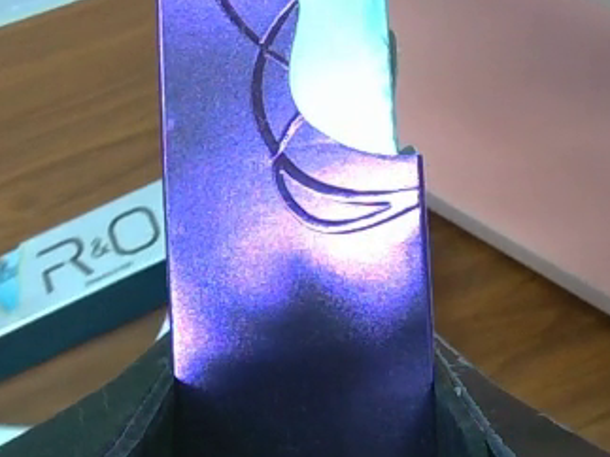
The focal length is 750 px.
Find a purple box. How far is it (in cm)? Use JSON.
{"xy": [295, 150], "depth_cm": 12.6}
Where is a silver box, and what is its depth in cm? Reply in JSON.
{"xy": [6, 291], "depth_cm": 36.0}
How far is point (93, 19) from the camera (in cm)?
50.5
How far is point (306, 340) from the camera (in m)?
0.123
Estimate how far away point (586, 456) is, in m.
0.082
